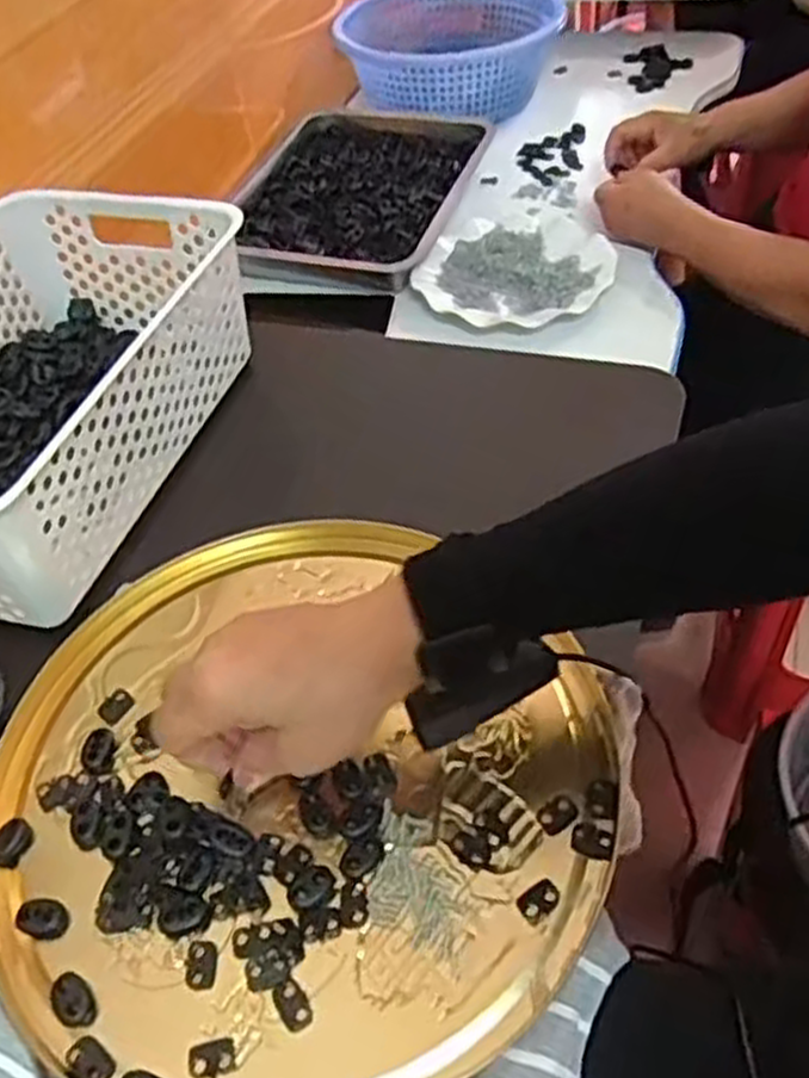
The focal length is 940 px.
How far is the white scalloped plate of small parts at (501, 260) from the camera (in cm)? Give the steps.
Edges: (420, 295), (614, 245)
Physical span ≈ 19.1 cm
Span in pixels = √((614 − 420)² + (295 − 245)²) = 200 px
Depth = focal length × physical span / span in pixels = 940 × 19.1 / 200 = 89.8 cm
